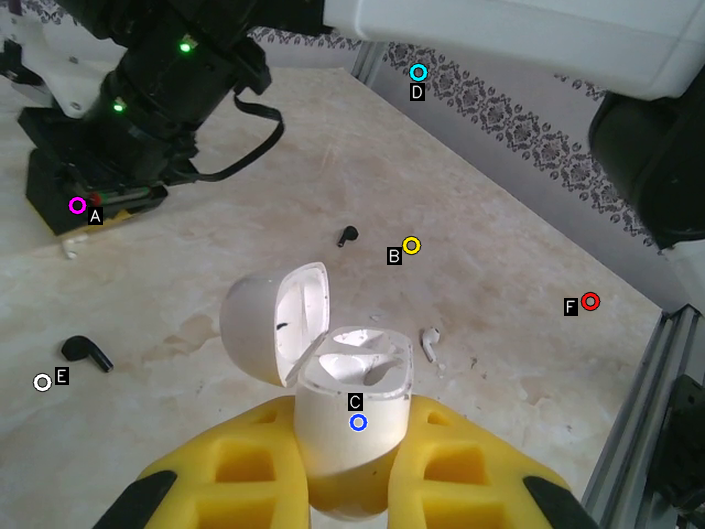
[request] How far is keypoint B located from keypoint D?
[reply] 507 mm.
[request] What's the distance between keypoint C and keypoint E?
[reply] 267 mm.
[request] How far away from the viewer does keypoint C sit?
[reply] 68 mm.
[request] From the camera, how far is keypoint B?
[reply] 505 mm.
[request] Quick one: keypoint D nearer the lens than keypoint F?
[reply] No.
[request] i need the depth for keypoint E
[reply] 256 mm.
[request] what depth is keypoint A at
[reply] 276 mm.
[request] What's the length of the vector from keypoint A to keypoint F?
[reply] 579 mm.
